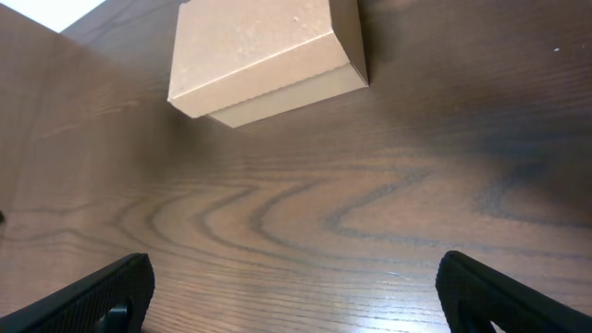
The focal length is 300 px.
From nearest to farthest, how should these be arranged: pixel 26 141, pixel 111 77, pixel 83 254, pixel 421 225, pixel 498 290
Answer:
pixel 498 290
pixel 421 225
pixel 83 254
pixel 111 77
pixel 26 141

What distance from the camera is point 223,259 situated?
0.37 meters

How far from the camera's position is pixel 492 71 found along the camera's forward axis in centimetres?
26.1

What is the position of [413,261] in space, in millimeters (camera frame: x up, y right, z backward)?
(-84, 105, -260)

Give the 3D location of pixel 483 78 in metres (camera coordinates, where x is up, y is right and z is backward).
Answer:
(0.077, 0.169, -0.264)

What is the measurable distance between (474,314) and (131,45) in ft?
2.43

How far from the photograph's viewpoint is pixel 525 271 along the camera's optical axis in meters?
0.22

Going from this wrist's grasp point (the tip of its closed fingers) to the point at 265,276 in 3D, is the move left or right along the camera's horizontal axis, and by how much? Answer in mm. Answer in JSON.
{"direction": "left", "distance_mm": 30}

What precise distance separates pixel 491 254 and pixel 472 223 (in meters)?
0.03

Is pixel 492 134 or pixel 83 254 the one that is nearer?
pixel 492 134

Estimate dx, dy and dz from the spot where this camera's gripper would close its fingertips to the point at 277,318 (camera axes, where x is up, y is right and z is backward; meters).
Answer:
(-0.127, -0.016, -0.221)

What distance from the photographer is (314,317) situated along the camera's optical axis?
295 mm

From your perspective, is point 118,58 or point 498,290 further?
point 118,58

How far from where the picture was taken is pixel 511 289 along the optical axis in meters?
0.07

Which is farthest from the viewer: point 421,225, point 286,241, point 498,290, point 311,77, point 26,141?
point 26,141

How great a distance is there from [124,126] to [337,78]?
0.46 m

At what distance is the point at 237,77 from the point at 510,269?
0.909ft

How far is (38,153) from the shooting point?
77.3cm

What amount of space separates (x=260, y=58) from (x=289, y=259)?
20.6cm

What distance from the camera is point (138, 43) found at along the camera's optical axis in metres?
0.62

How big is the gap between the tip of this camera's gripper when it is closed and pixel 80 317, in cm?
5.5

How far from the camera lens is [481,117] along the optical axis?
0.847 feet

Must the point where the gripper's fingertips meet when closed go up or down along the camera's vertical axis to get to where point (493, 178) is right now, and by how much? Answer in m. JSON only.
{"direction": "up", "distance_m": 0.024}

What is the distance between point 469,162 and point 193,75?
0.27 metres

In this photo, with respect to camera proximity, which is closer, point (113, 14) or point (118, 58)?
point (118, 58)

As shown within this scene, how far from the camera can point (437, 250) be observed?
0.830 feet

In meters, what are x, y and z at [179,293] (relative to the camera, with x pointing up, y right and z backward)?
(-0.171, -0.151, -0.398)
